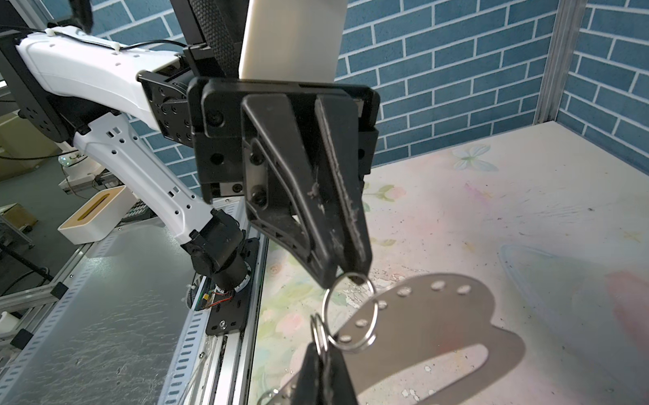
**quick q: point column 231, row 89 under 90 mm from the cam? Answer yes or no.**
No

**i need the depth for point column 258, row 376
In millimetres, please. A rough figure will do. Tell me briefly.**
Depth: 400 mm.

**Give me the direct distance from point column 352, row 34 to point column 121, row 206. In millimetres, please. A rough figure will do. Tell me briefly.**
Best guess: 811 mm.

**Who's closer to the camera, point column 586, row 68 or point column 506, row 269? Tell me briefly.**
Going with point column 506, row 269.

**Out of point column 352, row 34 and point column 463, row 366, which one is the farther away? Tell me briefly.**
Point column 352, row 34 lies farther out.

